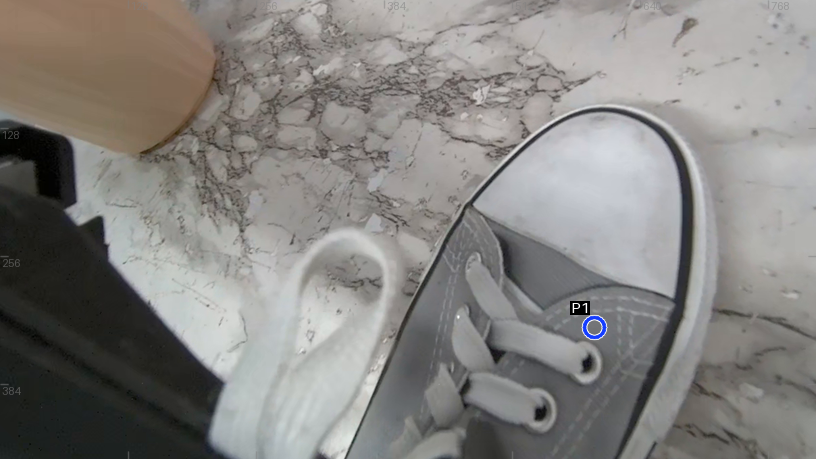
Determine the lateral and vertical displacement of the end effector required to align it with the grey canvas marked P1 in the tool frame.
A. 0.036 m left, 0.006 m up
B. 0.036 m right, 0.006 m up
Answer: B.
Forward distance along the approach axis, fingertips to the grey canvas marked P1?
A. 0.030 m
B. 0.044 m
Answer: A.
